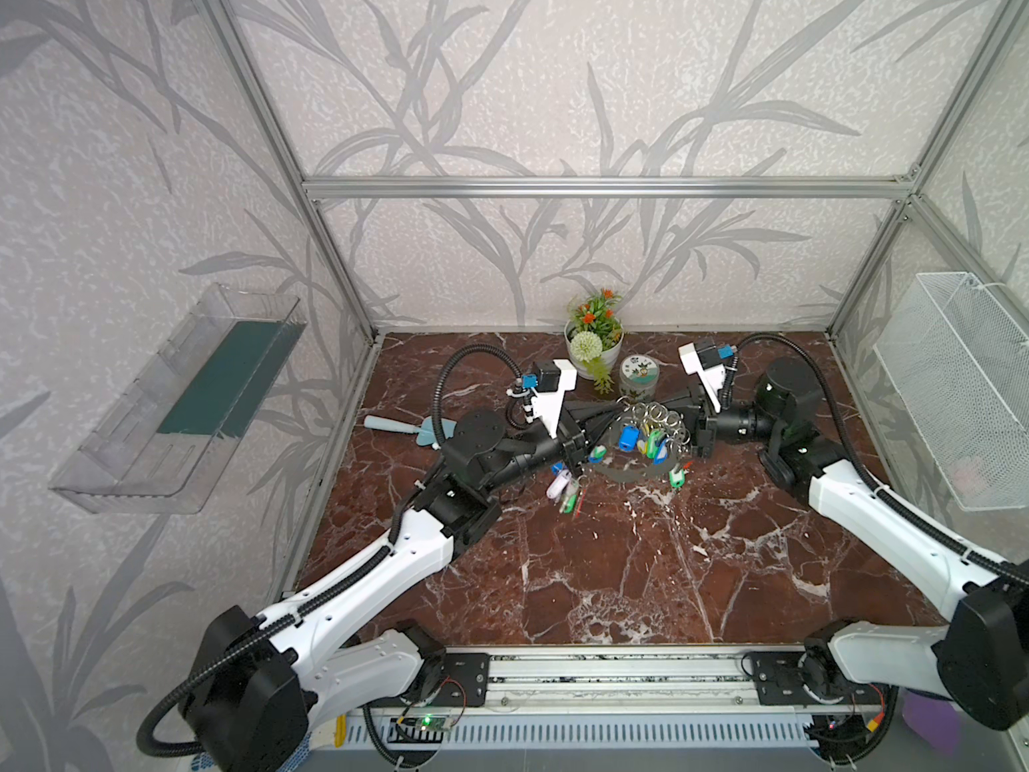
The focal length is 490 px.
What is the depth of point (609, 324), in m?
1.061
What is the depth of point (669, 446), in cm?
65.6
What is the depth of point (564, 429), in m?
0.600
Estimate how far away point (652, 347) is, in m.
1.214
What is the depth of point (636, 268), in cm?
115.8
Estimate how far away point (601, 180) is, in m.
0.989
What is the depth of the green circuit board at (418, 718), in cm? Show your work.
Actual size ≈ 7.7 cm
Edges: (391, 718), (445, 718)
Size in pixels = 445 − 391 = 54 px
Distance from the camera = focal length × actual size / size in pixels = 490 × 7.7 / 54 = 69.9 cm
